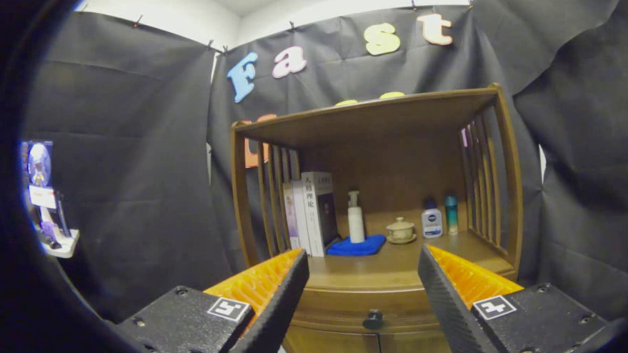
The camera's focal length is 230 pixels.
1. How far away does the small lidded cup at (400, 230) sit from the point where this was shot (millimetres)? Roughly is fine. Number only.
612
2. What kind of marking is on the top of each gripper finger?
Each finger has a black-and-white square marker on it.
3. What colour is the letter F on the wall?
The letter F is light blue.
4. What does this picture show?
A two-jawed gripper faces a wooden cabinet holding books, bottles, a folded cloth and a lidded cup, with dark sheets hung on the walls around it.
